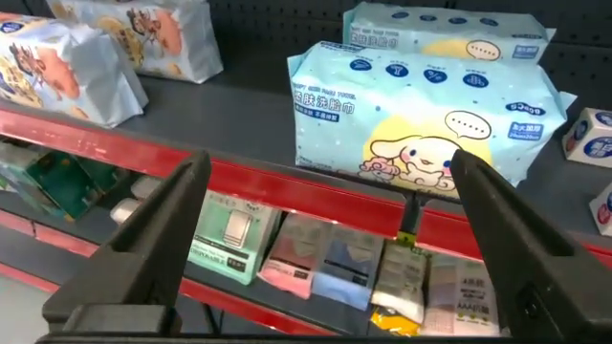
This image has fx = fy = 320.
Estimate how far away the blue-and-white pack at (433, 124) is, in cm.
23.4
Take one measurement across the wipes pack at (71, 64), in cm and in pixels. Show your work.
Real span ≈ 10.7 cm
Opposite edges: (60, 111), (82, 25)
Span in the image = √((82 - 60)² + (111 - 25)²) = 89 px
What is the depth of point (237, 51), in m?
0.53
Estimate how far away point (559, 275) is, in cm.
7.1
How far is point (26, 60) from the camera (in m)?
0.34
